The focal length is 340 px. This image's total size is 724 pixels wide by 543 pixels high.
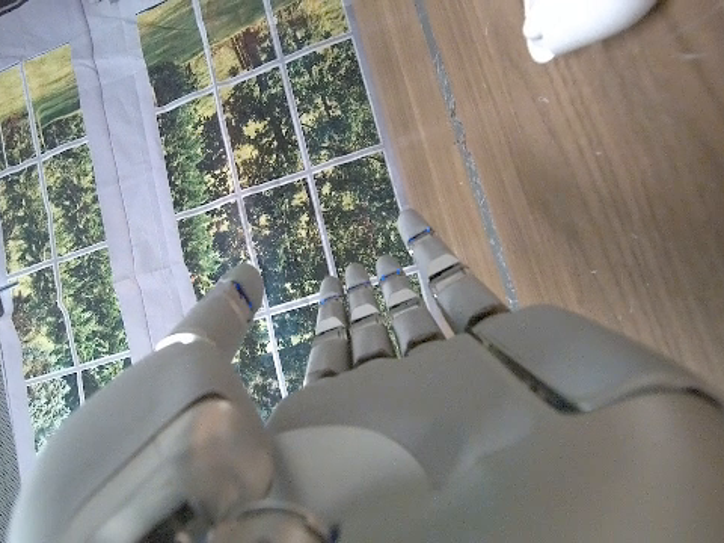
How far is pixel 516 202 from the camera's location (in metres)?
0.23

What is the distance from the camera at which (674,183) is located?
0.412 ft

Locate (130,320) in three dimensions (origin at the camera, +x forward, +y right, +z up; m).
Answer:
(0.575, -0.427, -0.083)

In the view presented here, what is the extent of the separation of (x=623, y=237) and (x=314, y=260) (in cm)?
45.1

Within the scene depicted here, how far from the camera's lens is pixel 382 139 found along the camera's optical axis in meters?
0.57

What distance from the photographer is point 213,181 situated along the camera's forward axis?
58.7 cm

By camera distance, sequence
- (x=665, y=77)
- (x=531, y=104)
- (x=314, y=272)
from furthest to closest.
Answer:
(x=314, y=272) > (x=531, y=104) > (x=665, y=77)

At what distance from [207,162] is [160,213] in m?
0.12

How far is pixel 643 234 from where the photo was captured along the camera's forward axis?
0.14 meters

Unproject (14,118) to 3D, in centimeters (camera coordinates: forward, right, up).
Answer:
(62.1, -70.8, 28.7)

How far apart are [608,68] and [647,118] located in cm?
2.5

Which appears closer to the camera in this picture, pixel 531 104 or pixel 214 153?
pixel 531 104

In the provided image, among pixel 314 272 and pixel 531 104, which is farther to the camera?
pixel 314 272

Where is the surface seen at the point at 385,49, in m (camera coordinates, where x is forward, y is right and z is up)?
(0.452, 0.028, 0.267)

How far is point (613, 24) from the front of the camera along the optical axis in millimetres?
117

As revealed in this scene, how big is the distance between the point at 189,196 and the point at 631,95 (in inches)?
24.29

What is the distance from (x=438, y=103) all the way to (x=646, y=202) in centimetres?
21.8

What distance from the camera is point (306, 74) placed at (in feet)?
1.96

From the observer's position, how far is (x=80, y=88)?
0.62 m

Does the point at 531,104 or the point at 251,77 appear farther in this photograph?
the point at 251,77

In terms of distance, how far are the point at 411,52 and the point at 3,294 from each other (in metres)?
0.83

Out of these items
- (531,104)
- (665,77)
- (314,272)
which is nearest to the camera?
(665,77)

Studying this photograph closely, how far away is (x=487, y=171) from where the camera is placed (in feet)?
0.84
